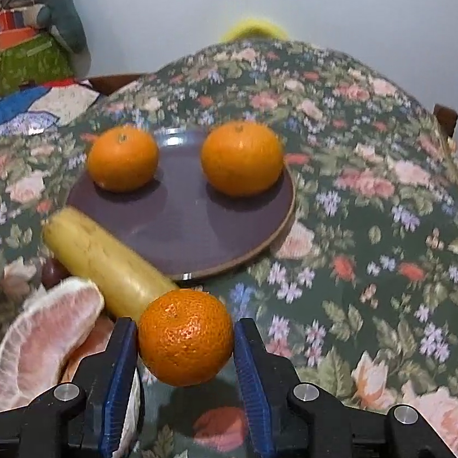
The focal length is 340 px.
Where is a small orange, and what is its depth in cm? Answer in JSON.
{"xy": [123, 156], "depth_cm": 27.8}
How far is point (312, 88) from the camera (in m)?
0.470
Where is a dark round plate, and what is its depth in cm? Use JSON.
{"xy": [190, 231], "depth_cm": 26.0}
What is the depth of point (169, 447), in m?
0.147
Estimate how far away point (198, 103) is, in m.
0.471
